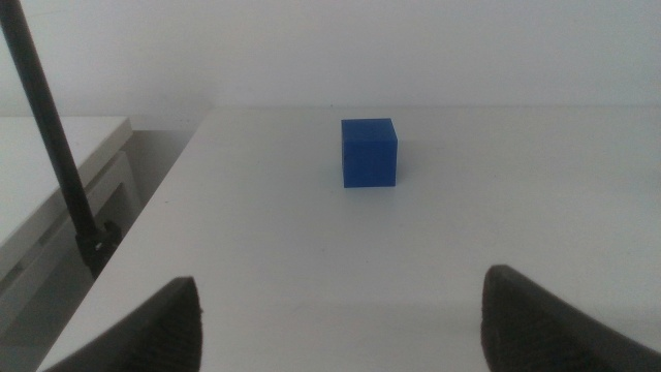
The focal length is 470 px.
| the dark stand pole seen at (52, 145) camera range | 0.43 m |
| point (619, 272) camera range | 0.34 m |
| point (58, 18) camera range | 0.60 m |
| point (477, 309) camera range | 0.32 m |
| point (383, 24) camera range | 0.58 m |
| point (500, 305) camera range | 0.11 m |
